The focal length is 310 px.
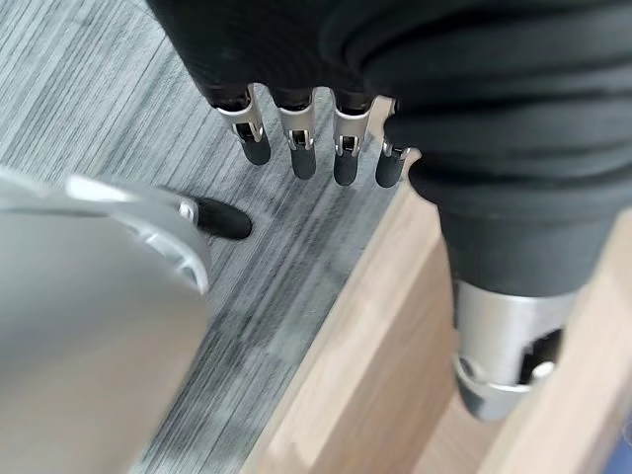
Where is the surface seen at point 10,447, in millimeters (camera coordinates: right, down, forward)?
(-119, 74, 116)

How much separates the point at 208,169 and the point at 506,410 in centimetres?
60.7

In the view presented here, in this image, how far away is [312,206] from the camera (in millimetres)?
621

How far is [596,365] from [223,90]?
1.163 ft

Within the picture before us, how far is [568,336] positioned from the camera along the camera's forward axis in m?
0.269

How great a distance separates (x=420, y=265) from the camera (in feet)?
1.964

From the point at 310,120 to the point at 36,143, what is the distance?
0.639 meters

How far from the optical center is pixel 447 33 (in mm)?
40

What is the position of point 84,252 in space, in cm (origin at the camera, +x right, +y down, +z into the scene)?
(-12.0, -0.1, 15.7)

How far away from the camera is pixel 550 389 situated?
10.54 inches

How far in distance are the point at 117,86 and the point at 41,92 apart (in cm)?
12.2

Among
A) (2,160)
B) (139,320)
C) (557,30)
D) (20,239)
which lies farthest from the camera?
(2,160)

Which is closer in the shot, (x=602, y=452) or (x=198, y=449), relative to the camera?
(x=602, y=452)

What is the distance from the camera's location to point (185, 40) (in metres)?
0.066

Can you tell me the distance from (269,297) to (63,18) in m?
0.608

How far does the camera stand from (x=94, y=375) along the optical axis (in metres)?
0.148

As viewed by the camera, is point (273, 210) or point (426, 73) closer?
point (426, 73)

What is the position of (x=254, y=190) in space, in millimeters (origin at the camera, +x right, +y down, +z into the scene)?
(-132, -124, 598)

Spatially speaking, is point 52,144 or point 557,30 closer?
point 557,30

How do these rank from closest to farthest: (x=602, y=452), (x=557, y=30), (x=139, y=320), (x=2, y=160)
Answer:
(x=557, y=30) < (x=139, y=320) < (x=602, y=452) < (x=2, y=160)

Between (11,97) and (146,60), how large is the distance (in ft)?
0.761

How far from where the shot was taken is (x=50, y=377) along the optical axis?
0.420 ft

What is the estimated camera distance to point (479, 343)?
60mm
